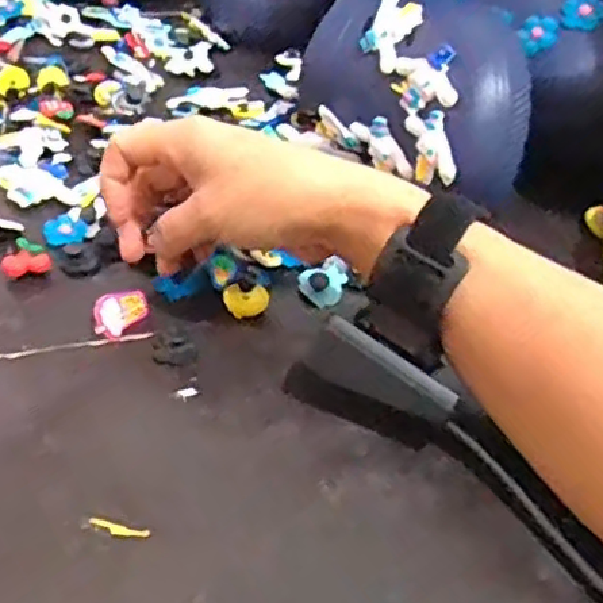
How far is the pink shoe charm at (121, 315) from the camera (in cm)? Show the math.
Edges: (92, 313), (149, 313)
True size ≈ 3.0 cm
Size in pixels = 149 - 92 = 57 px
Focal length ≈ 800 px
Depth = focal length * true size / size in pixels = 800 * 3.0 / 57 = 42.1 cm
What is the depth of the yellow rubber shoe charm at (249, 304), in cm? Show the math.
Edges: (222, 298), (270, 298)
True size ≈ 2.7 cm
Size in pixels = 270 - 222 = 48 px
Depth = focal length * true size / size in pixels = 800 * 2.7 / 48 = 45.0 cm
